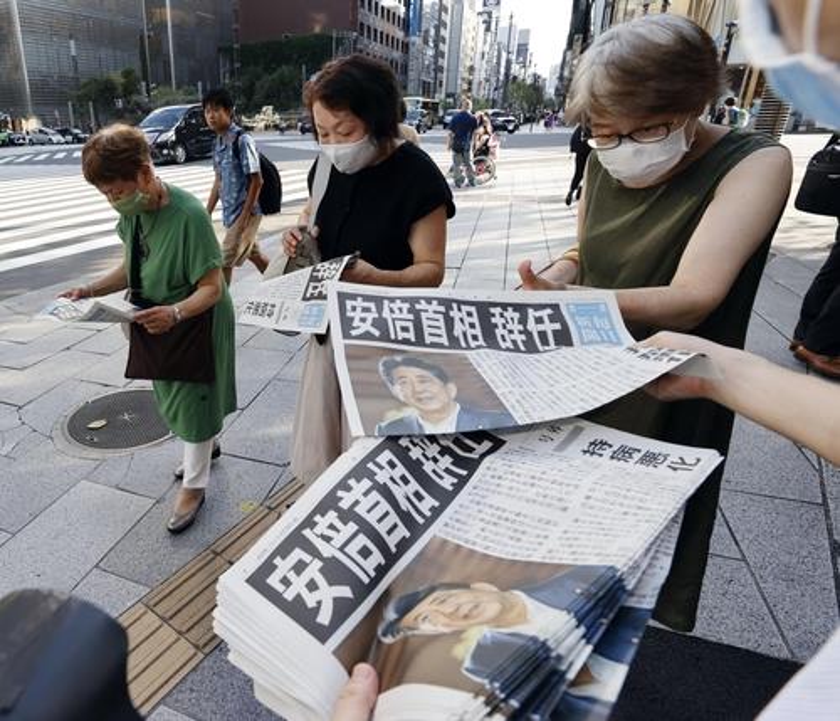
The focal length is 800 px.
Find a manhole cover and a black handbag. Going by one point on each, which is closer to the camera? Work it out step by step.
Manhole cover: at (115, 424), depth ≈ 370.8 cm
Black handbag: at (170, 345), depth ≈ 266.4 cm
Comparison: 266.4 < 370.8
Closer: black handbag
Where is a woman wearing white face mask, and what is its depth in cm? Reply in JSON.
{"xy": [671, 232], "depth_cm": 161.0}
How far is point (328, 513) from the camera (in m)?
1.146
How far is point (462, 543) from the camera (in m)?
1.143
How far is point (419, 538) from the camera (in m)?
1.158
